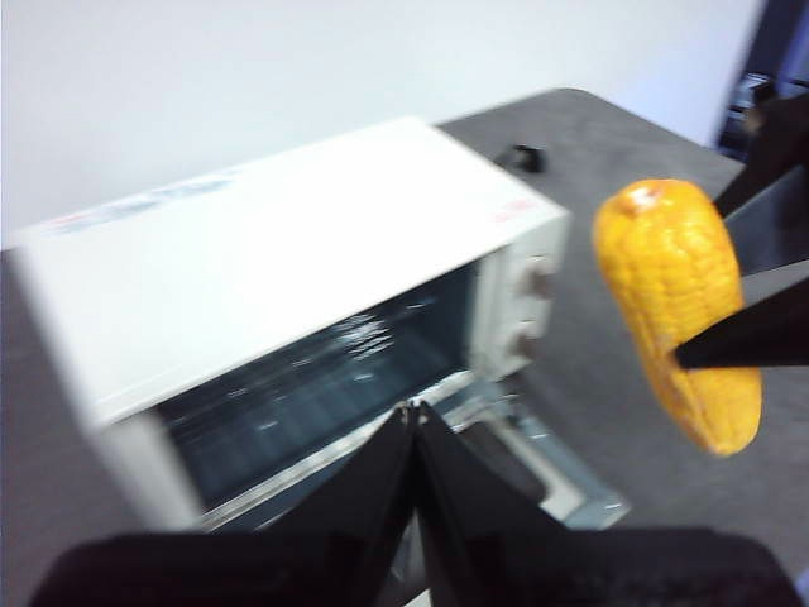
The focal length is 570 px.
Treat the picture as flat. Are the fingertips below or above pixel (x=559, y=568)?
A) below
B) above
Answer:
B
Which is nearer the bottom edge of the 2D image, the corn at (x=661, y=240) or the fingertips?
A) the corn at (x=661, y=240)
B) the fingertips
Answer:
B
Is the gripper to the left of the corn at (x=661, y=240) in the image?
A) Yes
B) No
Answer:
A
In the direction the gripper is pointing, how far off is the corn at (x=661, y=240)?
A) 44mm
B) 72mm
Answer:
B
